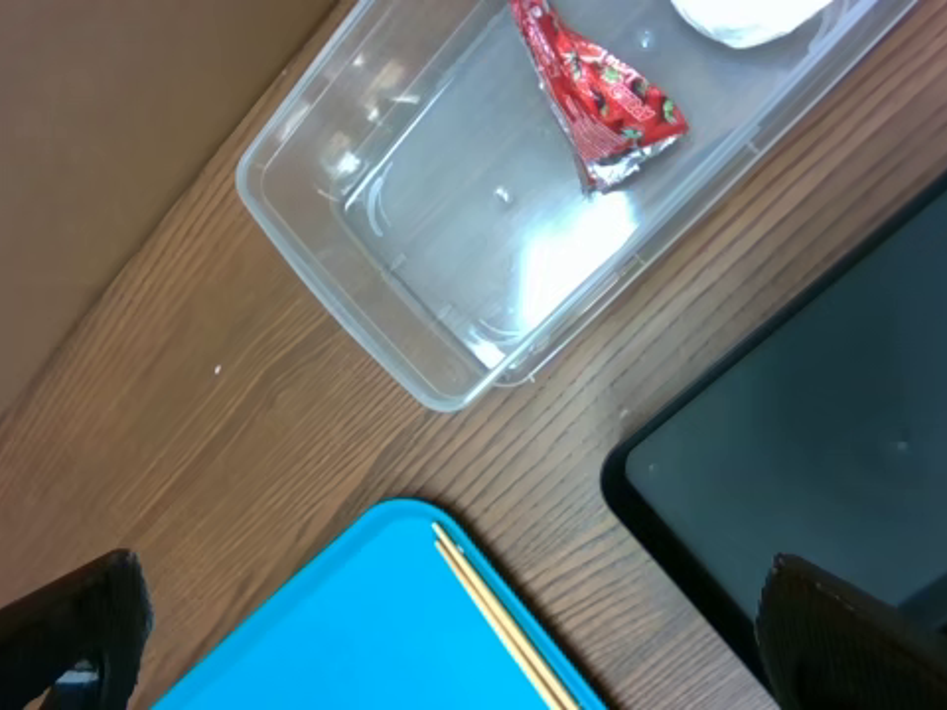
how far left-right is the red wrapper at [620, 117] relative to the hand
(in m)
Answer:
0.10 m to the right.
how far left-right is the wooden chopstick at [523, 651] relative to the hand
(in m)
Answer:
0.05 m to the right.
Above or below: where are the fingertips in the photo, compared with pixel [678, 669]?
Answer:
Above.
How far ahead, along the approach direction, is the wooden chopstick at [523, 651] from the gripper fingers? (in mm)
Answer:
220 mm.
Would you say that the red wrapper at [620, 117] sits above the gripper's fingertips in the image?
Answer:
Yes.
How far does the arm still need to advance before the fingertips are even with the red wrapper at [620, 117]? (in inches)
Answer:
13 in.
